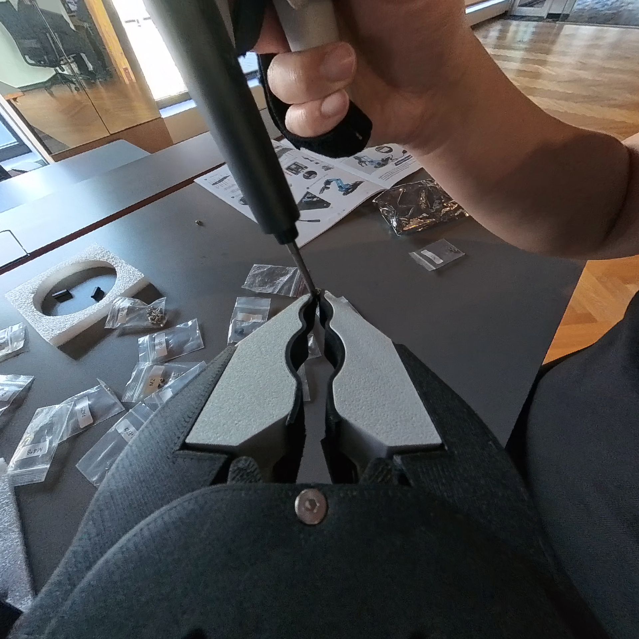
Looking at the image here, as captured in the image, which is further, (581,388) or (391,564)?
(581,388)

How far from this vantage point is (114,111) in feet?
7.137

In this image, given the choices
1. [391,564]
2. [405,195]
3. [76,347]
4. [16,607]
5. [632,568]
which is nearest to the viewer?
[391,564]

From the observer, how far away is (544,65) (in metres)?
4.112

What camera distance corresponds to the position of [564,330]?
147.4 centimetres

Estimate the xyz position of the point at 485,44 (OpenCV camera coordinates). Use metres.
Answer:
(2.974, -4.935, 4.816)

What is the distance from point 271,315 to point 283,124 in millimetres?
190

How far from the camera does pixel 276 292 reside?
32.5 centimetres

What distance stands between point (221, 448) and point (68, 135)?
3.106 meters

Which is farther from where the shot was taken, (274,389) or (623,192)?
(623,192)

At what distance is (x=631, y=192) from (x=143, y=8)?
401.0 cm

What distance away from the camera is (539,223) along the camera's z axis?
20.5 centimetres

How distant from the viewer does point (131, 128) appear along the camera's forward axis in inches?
91.07

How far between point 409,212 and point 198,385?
386 millimetres

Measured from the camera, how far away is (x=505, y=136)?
0.548ft

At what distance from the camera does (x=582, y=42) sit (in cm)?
464.3

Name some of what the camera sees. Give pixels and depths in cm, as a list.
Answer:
- grey counter (432, 331): 28.5 cm
- open booklet (328, 183): 45.1 cm
- white foam block (74, 294): 33.6 cm
- screwdriver (242, 145): 8.4 cm

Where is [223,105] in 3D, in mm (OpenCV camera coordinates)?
(-27, -61, 77)
